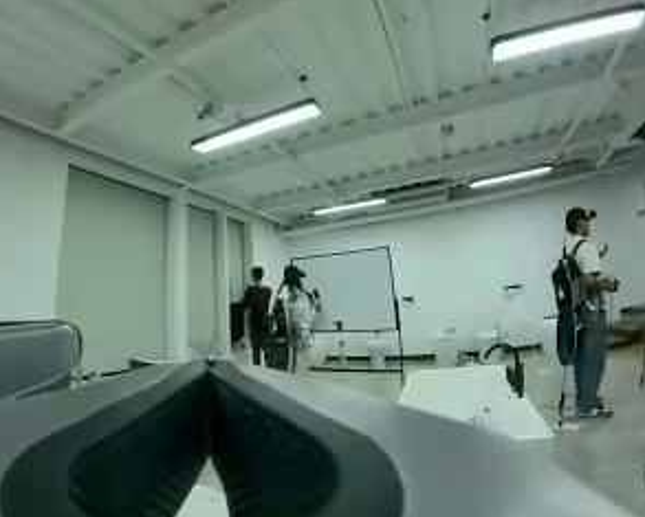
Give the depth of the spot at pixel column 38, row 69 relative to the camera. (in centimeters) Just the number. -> 163.3
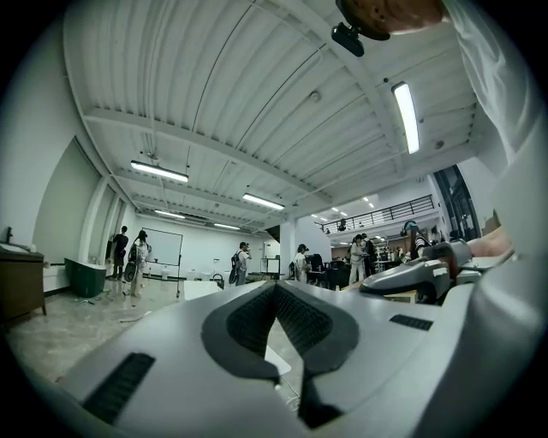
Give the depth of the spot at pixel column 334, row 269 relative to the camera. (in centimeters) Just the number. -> 260.1
